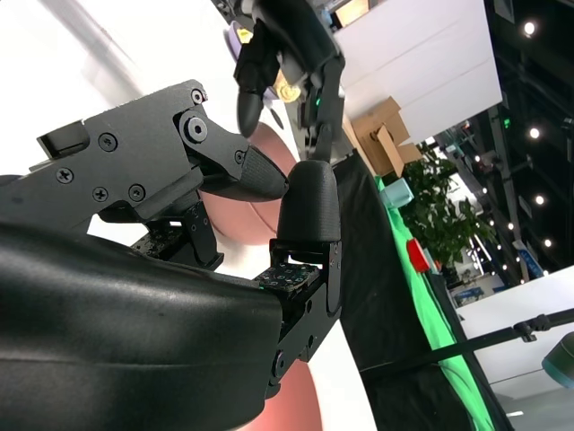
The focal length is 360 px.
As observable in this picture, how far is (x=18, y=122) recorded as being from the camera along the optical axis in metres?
0.209

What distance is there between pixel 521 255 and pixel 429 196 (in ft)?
5.243

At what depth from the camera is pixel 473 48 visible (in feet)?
7.055

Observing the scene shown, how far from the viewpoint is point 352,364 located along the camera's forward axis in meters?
0.532

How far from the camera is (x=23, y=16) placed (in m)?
0.256

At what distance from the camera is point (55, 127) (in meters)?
0.233

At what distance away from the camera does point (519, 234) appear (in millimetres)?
4320

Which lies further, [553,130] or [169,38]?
[553,130]

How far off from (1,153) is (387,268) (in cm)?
92.1

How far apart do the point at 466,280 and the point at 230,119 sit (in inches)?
168.85

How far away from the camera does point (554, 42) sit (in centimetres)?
296.0

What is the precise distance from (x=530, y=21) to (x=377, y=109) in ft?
6.651

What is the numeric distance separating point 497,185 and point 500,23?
1.802 metres

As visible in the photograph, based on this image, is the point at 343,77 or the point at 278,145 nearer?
the point at 278,145

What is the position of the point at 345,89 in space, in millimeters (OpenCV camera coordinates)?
(352, -804, 2212)

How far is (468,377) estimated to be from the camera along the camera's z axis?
34.91 inches

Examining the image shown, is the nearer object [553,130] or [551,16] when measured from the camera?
[551,16]

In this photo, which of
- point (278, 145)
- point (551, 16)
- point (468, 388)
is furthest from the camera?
point (551, 16)

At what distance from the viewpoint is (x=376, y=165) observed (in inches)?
88.63

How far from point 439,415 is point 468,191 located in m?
4.022

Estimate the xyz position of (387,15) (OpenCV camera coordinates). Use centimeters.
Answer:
(55.7, -114.5, 198.7)

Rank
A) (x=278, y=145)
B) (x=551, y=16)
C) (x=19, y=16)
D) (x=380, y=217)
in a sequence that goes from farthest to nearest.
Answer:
(x=551, y=16) → (x=380, y=217) → (x=278, y=145) → (x=19, y=16)

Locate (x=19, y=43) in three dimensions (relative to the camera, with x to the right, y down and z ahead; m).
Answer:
(-0.185, -0.119, 0.239)
